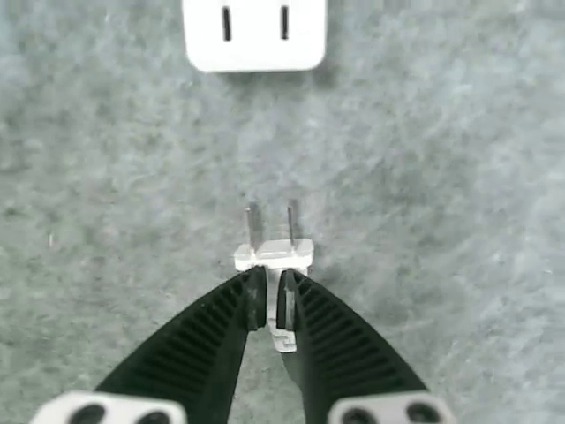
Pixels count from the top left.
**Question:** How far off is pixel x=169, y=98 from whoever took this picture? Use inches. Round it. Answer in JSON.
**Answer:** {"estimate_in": 4}

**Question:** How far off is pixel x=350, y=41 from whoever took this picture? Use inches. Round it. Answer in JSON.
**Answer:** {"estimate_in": 4}

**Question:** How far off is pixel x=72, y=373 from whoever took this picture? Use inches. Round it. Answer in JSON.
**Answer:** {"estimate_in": 6}

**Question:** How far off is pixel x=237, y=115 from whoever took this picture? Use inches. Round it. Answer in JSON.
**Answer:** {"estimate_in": 4}

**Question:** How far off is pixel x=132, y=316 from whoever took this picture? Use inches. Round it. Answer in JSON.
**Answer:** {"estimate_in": 6}

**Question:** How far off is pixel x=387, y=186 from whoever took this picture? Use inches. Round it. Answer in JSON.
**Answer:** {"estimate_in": 5}

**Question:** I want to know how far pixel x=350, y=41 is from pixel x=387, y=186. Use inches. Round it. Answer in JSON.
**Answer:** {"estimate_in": 2}

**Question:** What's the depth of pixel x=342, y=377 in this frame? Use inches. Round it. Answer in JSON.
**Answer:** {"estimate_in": 3}

